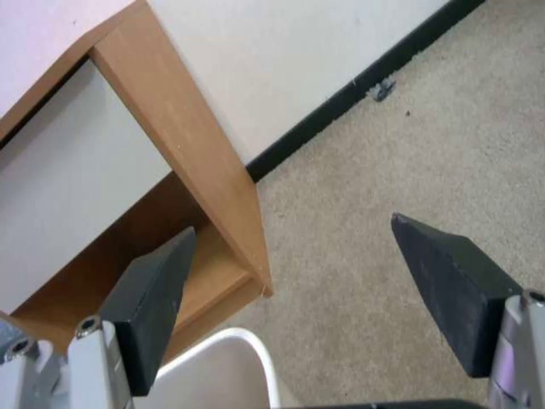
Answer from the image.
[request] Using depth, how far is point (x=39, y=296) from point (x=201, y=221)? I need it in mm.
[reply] 361 mm
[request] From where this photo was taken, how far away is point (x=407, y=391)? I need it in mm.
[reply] 377 mm
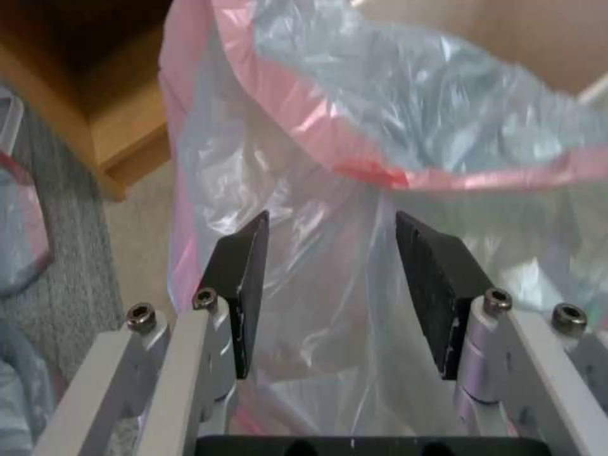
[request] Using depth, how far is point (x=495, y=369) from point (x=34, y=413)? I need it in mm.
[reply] 520 mm
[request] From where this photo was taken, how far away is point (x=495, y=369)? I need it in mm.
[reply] 76 mm
